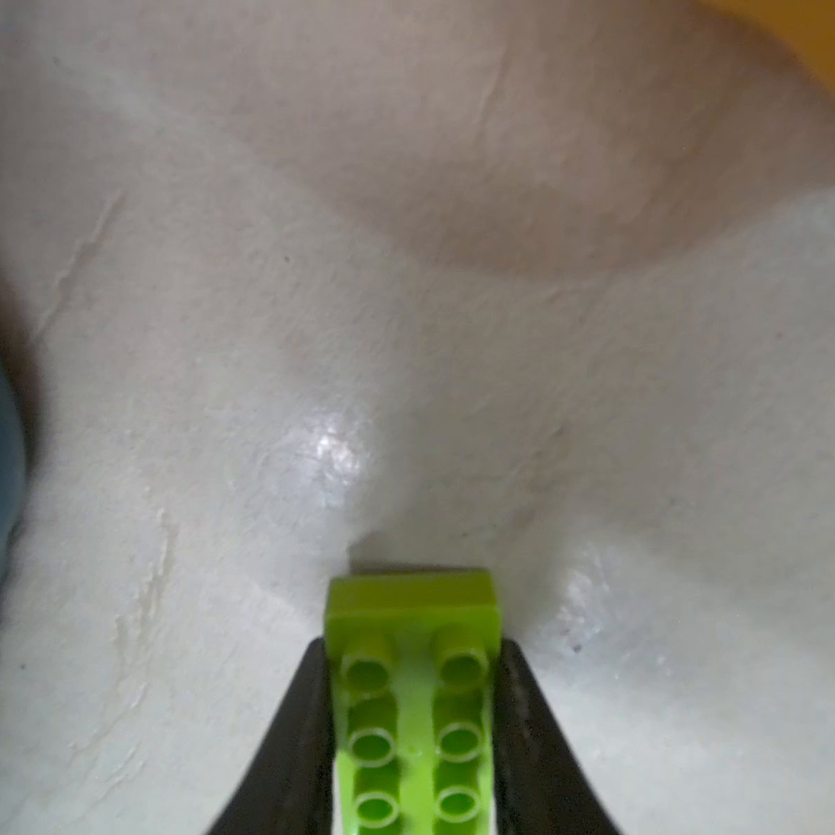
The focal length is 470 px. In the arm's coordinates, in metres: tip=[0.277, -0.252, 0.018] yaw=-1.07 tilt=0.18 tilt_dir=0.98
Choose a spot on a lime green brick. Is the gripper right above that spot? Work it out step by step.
Lime green brick: at (412, 694)
Where the gripper would land: (429, 669)
Error right in the image: about -0.002 m
Error up in the image: about 0.006 m (as if seen from straight overhead; perspective puts the point's pixel below the landing spot)
Image right, in the arm's axes = (cos(yaw), sin(yaw)) = (cos(-1.07), sin(-1.07)) = (0.480, -0.877)
Image up, in the arm's axes = (-sin(yaw), cos(yaw)) = (0.877, 0.480)
Move = error right * image right + error up * image up = -0.002 * (0.480, -0.877) + 0.006 * (0.877, 0.480) = (0.004, 0.005) m
Goal = tip + move = (0.277, -0.252) + (0.004, 0.005) = (0.281, -0.247) m
Length of the move = sqrt(0.004^2 + 0.005^2) = 0.006 m
Lined up (within 0.02 m)? 0.006 < 0.02, so yes
